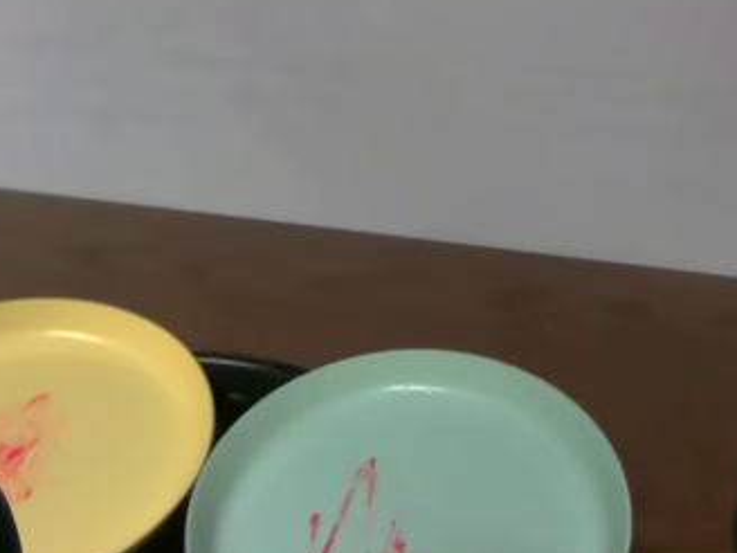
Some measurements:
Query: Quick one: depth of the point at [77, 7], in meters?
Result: The camera is 0.605 m from the point at [77, 7].
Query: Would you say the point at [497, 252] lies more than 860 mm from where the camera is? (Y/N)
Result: N.
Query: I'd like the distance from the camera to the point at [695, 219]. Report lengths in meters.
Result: 0.589 m from the camera.
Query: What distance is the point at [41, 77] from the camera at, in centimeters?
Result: 63.8 cm, roughly.
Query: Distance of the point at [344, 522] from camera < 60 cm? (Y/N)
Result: Y.
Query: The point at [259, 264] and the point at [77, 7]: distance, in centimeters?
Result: 27.0 cm or so.
